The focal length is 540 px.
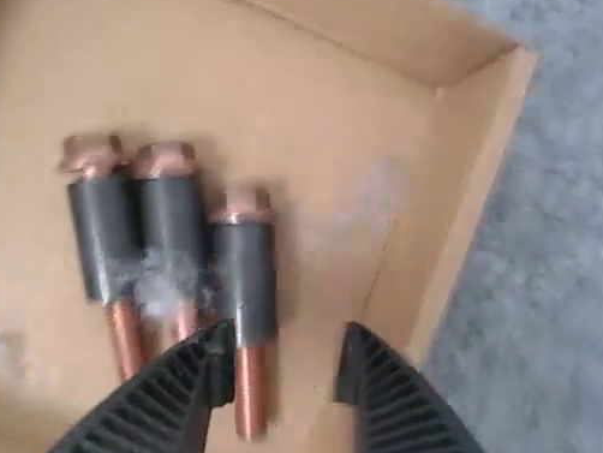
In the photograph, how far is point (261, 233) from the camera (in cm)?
14.8

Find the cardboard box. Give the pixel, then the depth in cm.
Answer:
(353, 100), 17.2 cm

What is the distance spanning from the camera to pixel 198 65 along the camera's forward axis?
16.7 cm

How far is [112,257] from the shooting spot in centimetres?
14.3

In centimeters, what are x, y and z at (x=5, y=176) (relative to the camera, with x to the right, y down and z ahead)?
(-8.6, -1.5, 15.7)

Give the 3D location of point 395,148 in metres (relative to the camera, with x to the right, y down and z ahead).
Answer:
(0.030, -0.024, 0.172)

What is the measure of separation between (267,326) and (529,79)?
0.09 meters

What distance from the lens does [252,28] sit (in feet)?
0.56

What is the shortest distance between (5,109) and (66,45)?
26 mm

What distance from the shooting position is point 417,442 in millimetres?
88

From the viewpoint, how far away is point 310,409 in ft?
0.54

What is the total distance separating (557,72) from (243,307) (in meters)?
0.13

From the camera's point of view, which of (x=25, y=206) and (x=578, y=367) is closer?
(x=25, y=206)

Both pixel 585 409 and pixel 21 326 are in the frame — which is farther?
pixel 585 409

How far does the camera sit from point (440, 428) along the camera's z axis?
0.09 metres

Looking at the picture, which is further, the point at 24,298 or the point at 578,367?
the point at 578,367

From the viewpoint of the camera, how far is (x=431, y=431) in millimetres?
91

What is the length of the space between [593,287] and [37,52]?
0.623 feet
